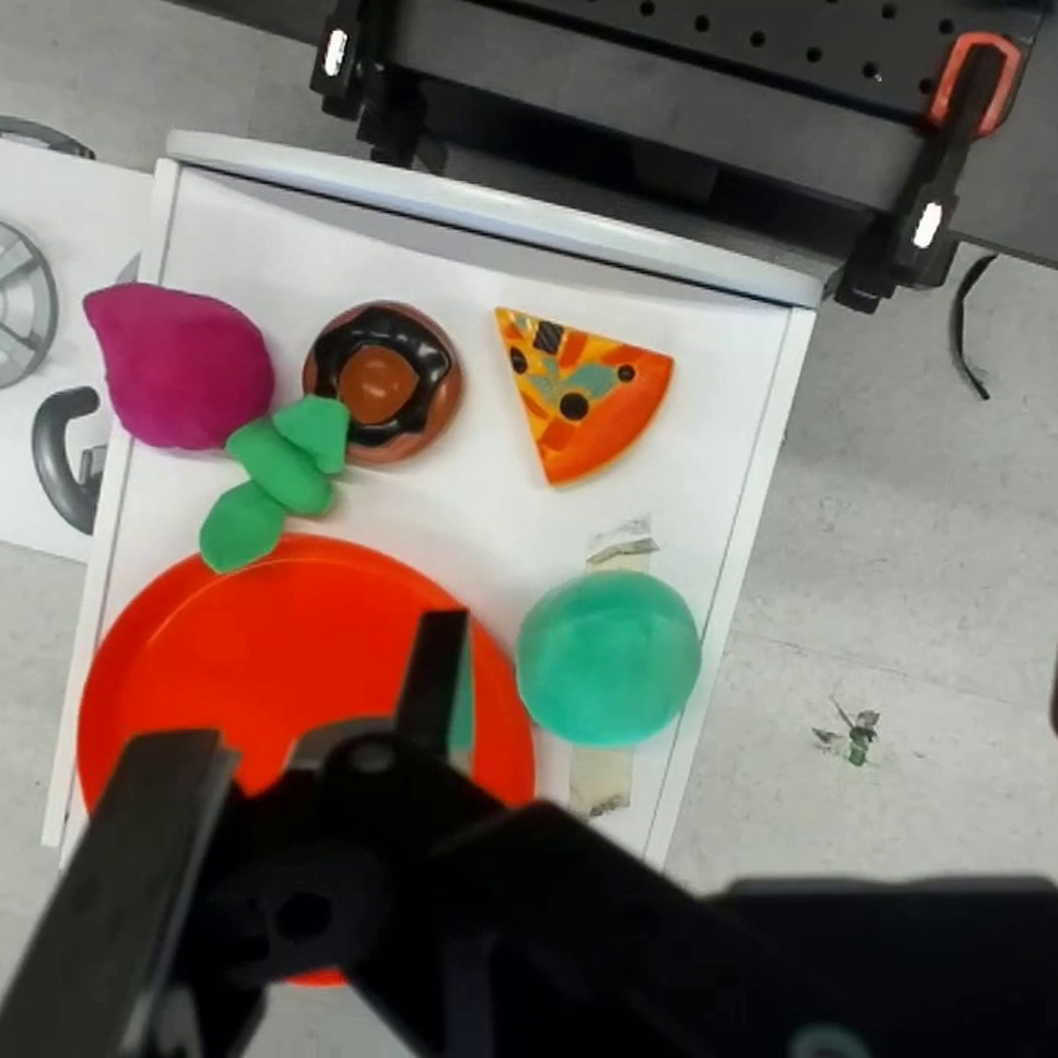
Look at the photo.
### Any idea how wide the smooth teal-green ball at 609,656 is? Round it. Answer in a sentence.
To grasp the smooth teal-green ball at 609,656, the gripper must open about 7 centimeters.

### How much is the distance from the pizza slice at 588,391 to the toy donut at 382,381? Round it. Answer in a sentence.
In the real scene, the pizza slice at 588,391 and the toy donut at 382,381 are separated by 8 centimeters, point to point.

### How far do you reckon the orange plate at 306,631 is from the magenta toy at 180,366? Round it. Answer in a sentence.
A string stretched from the orange plate at 306,631 to the magenta toy at 180,366 would measure 12 centimeters.

